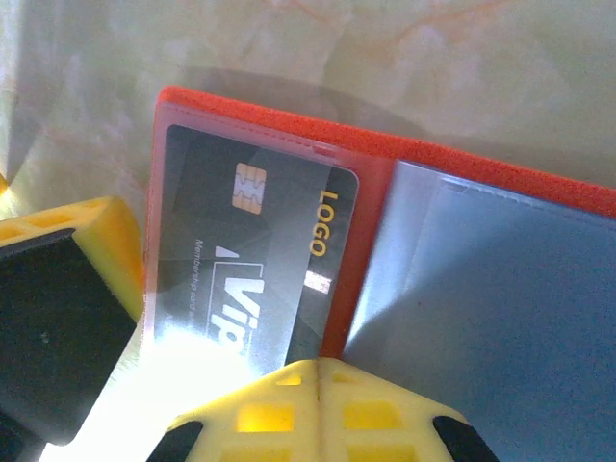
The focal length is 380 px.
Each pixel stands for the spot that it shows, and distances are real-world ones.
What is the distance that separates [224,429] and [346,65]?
79 mm

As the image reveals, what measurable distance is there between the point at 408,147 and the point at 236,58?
56mm

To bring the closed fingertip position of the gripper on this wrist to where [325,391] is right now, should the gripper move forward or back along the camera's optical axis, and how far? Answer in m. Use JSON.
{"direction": "back", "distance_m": 0.019}

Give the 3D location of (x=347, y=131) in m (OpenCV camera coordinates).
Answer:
(0.008, -0.021, 0.080)

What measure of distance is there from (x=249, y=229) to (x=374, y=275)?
0.106 ft

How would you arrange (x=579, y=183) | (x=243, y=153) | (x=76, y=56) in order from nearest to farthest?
(x=579, y=183)
(x=243, y=153)
(x=76, y=56)

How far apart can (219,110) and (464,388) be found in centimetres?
8.3

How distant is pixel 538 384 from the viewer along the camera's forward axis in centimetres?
7.1

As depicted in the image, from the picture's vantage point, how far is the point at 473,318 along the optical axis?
0.243ft

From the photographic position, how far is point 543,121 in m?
0.071

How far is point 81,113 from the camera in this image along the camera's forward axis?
0.139 meters

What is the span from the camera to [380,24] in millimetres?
82

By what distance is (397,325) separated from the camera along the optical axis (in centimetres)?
8.2

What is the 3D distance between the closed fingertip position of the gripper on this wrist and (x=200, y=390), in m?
0.041

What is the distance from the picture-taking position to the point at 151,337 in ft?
0.374

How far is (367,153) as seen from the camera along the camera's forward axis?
78mm

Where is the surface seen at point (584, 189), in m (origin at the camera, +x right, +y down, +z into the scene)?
(0.047, -0.007, 0.064)

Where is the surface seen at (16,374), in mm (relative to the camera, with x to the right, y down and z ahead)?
(-67, 32, 84)

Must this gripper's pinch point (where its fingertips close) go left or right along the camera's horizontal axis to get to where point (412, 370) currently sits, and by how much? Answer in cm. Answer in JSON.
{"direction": "right", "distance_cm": 2.1}

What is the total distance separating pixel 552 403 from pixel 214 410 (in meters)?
0.064

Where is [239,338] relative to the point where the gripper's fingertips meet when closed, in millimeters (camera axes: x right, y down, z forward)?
(-21, -8, 9)

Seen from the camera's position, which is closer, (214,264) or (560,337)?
(560,337)

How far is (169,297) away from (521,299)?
0.293ft

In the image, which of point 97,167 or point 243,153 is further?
point 97,167

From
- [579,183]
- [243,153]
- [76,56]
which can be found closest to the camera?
[579,183]

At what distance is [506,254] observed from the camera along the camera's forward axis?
0.225 feet

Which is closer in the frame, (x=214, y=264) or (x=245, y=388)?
(x=245, y=388)
